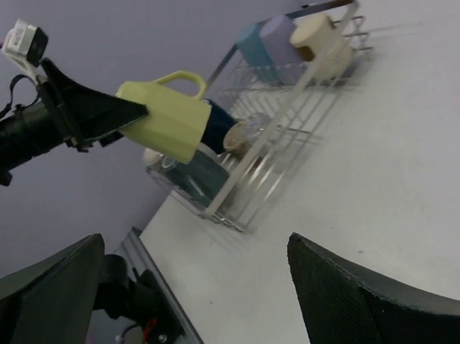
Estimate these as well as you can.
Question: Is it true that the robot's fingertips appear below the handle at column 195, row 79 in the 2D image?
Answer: yes

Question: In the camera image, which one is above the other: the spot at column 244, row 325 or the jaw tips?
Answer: the jaw tips

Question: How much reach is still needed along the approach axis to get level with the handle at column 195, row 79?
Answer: 320mm

